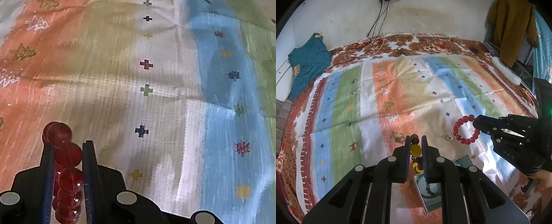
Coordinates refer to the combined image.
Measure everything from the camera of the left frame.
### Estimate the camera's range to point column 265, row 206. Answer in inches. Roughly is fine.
11

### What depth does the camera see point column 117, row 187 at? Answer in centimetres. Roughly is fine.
9

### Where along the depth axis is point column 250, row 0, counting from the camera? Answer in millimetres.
560

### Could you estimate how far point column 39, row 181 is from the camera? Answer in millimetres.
85

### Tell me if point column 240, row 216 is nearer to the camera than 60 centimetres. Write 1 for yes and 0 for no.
1

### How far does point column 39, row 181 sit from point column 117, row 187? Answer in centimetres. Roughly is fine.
3

